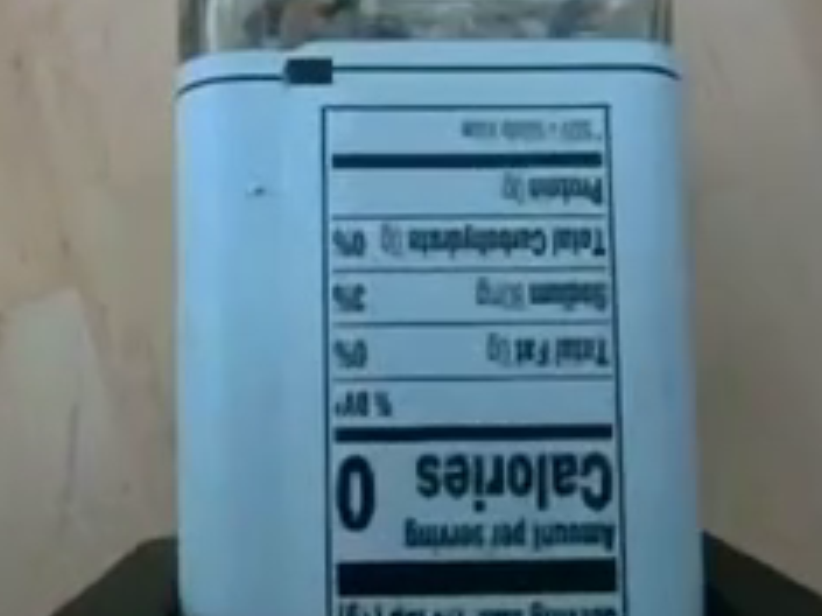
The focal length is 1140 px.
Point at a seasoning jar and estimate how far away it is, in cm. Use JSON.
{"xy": [438, 526], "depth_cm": 8.6}
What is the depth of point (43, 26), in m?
0.133
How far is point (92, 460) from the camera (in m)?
0.129
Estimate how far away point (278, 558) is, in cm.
8.6
